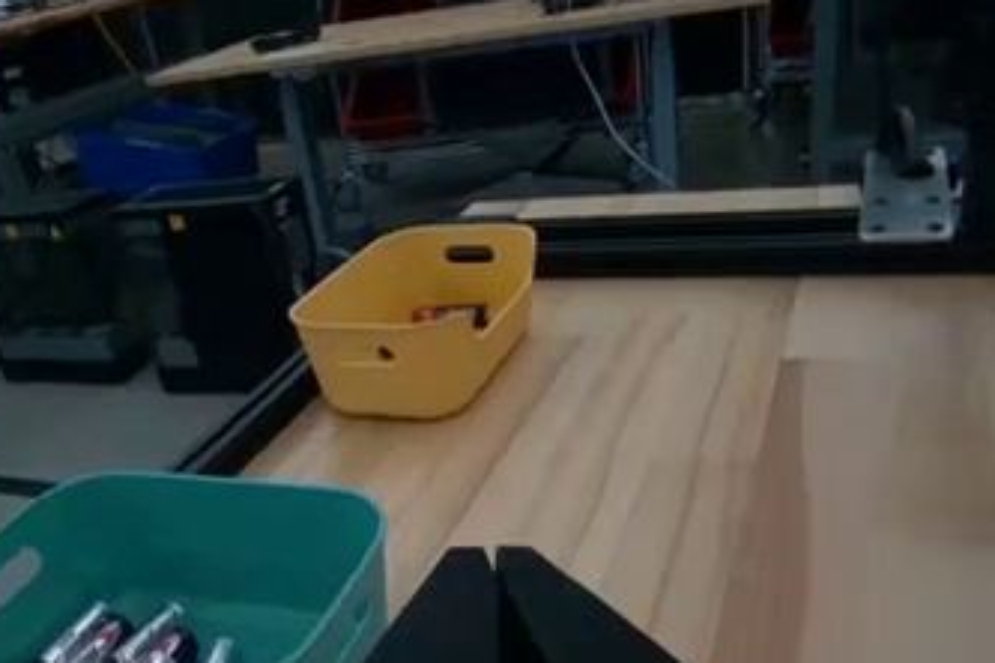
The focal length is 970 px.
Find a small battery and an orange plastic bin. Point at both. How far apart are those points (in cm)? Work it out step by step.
Small battery: pixel (171, 655), depth ≈ 35.9 cm
Orange plastic bin: pixel (404, 368), depth ≈ 49.9 cm
Difference in the image plane ≈ 14.4 cm
Depth difference = 49.9 - 35.9 = 14.0 cm
Straight-line distance = √(difference in the image plane² + depth difference²) = √(14.4² + 14.0²) = 20.1 cm
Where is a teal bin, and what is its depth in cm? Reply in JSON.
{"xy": [258, 551], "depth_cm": 37.5}
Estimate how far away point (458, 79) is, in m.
3.39
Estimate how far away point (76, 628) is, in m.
0.38
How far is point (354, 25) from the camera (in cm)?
347.3
